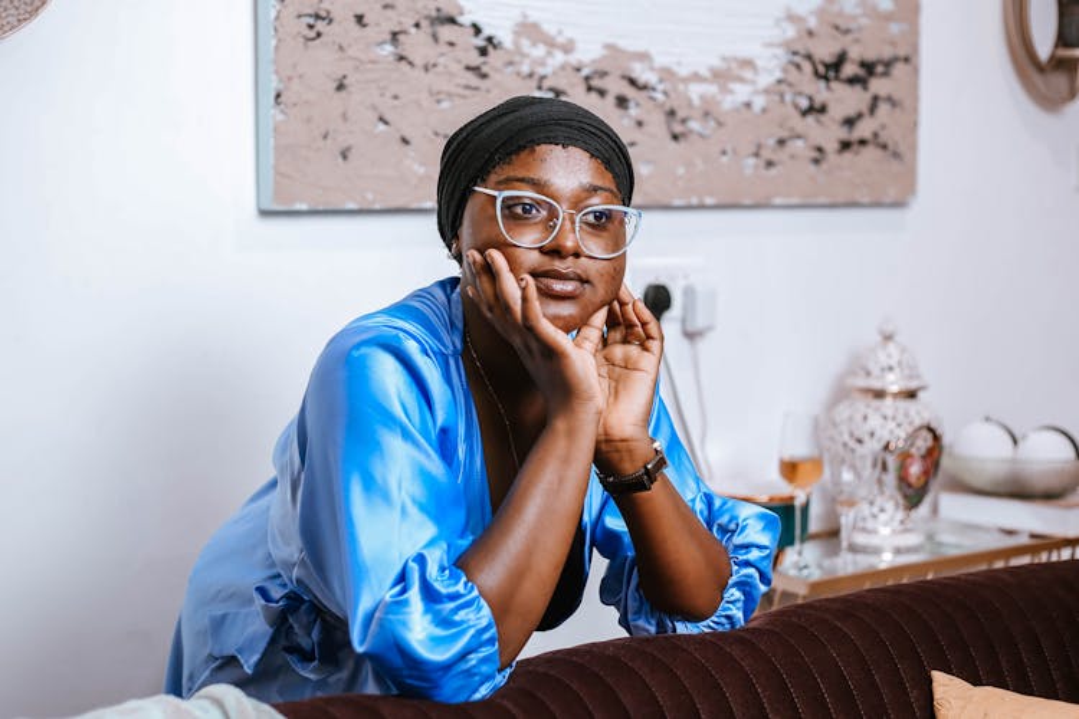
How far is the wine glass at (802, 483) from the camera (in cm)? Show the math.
Opposite edges: (801, 412), (800, 576)
Actual span ≈ 28.7 cm
Span in the image = √((801 - 800)² + (576 - 412)²) = 164 px
Focal length ≈ 1370 px
Depth = focal length · actual span / span in the image = 1370 · 28.7 / 164 = 239.8 cm
